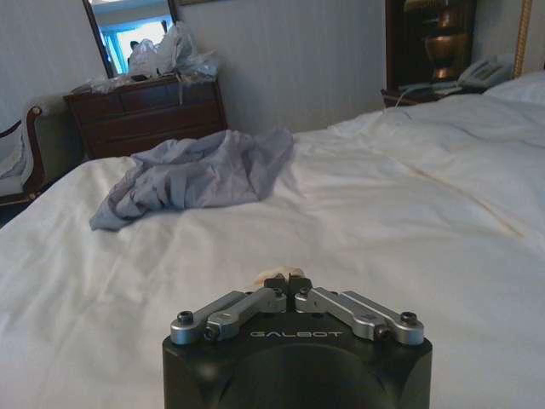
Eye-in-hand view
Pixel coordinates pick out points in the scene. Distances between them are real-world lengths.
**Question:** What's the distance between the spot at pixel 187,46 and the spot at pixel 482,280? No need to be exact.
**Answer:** About 2.62m

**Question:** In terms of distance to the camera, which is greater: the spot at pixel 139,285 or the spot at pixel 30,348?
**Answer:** The spot at pixel 139,285

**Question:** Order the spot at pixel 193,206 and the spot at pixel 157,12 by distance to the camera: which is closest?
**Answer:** The spot at pixel 193,206

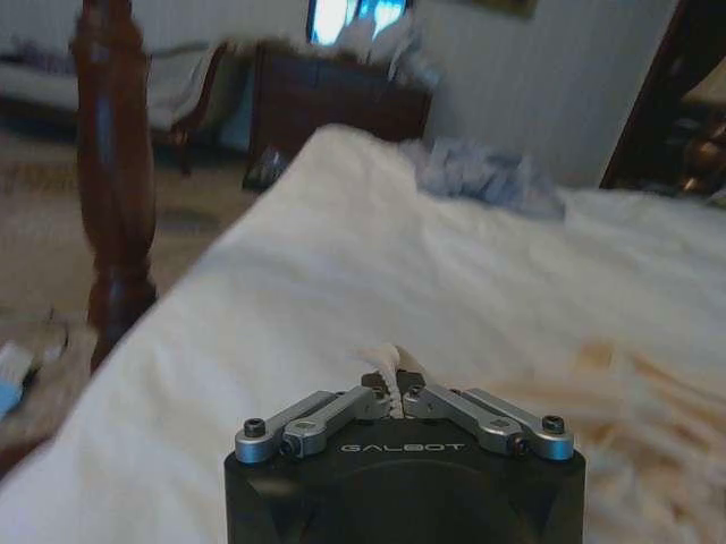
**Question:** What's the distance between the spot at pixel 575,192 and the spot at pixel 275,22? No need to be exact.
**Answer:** About 2.55m

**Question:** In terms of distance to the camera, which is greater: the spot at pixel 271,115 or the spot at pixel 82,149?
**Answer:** The spot at pixel 271,115

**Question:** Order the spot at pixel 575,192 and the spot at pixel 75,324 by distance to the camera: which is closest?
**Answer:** The spot at pixel 75,324

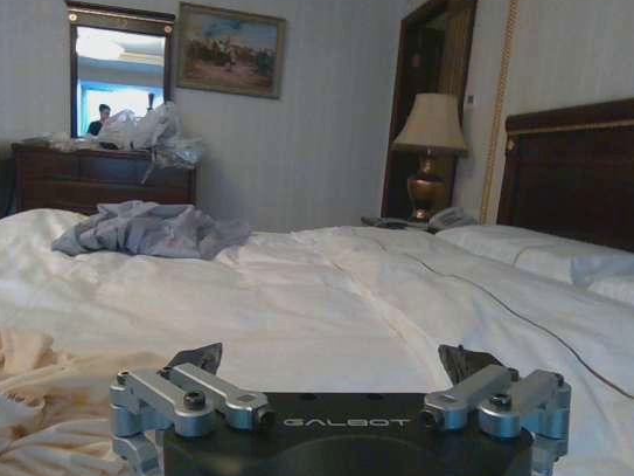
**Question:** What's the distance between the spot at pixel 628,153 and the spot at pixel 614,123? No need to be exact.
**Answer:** About 0.13m

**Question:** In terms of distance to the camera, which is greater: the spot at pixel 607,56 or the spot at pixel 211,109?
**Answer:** The spot at pixel 211,109

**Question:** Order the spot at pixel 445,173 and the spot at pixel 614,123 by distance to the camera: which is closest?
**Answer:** The spot at pixel 614,123

